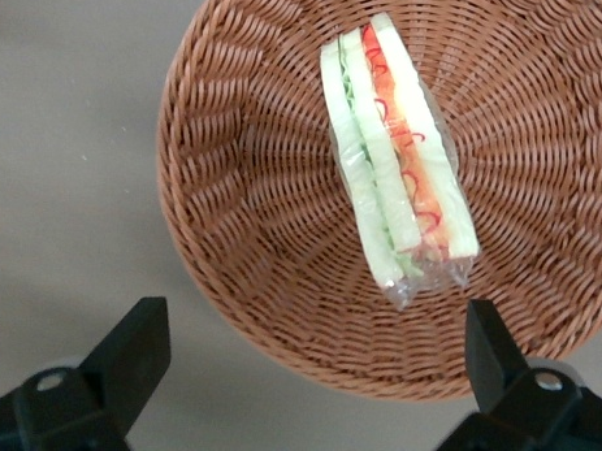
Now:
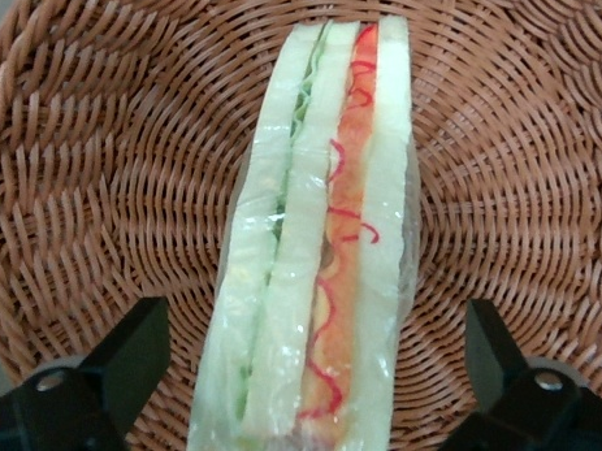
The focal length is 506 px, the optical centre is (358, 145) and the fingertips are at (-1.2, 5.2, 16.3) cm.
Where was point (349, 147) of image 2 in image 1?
[386, 97]
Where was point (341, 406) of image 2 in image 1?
[441, 222]
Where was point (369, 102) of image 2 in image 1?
[386, 69]
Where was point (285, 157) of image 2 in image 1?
[353, 120]
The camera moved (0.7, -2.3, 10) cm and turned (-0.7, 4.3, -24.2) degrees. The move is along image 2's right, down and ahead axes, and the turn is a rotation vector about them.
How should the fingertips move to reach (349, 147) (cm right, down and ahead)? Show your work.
In image 1: (386, 97)
Lens distortion: small
With the camera's turn undone = (386, 97) rotated by (0.7, -4.3, 24.2) degrees = (368, 99)
Parallax in y = 99 - 147 = -48 px
Pixels from centre = 99 - 145 = -46 px
Depth = (focal length * move down - pixels from centre * move ahead) / parallax = (506 * (-2.3) - (-46) * 10) / (-48) = (-1163.8 - (-460)) / (-48) = -703.8 / (-48) = 14.7 cm
Right of the camera = (x - centre x) * depth / focal length = (349 - 358) * 14.7 / 506 = -0.3 cm
Down from the camera = (y - centre y) * depth / focal length = (147 - 145) * 14.7 / 506 = 0.1 cm
From the fingertips = (right, down, depth) - fingertips = (-0.3, 0.1, 14.7) - (-1.2, 5.2, 16.3) = (0.9, -5.1, -1.6) cm
Between the fingers? no
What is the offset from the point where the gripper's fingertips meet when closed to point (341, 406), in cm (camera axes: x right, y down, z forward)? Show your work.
In image 1: (441, 222)
Lens distortion: small
With the camera's turn undone = (441, 222) rotated by (0.7, -4.3, 24.2) degrees = (366, 234)
Parallax in y = 234 - 406 = -172 px
Pixels from centre = 234 - 145 = 89 px
Depth = (focal length * move down - pixels from centre * move ahead) / parallax = (506 * (-2.3) - 89 * 10) / (-172) = (-1163.8 - 890) / (-172) = -2053.8 / (-172) = 11.9 cm
Right of the camera = (x - centre x) * depth / focal length = (341 - 358) * 11.9 / 506 = -0.4 cm
Down from the camera = (y - centre y) * depth / focal length = (406 - 145) * 11.9 / 506 = 6.1 cm
From the fingertips = (right, down, depth) - fingertips = (-0.4, 6.1, 11.9) - (-1.2, 5.2, 16.3) = (0.8, 0.9, -4.4) cm
Between the fingers? maybe
